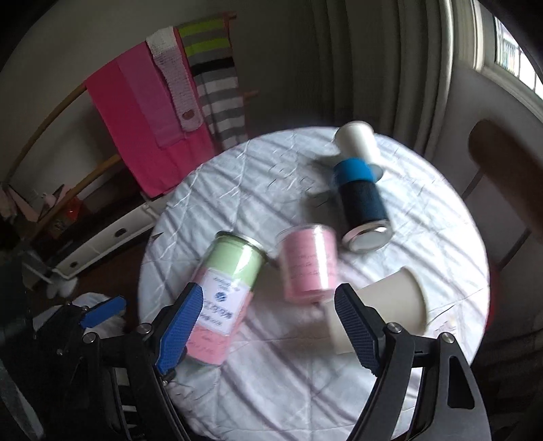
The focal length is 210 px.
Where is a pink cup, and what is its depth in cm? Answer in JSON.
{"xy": [309, 261], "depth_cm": 19.1}
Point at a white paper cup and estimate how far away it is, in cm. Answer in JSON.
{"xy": [399, 300], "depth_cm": 13.8}
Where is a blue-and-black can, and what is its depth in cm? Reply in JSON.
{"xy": [362, 207], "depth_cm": 20.9}
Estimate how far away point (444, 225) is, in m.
0.227
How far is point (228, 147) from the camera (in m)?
1.008
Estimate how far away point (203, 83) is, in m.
0.739
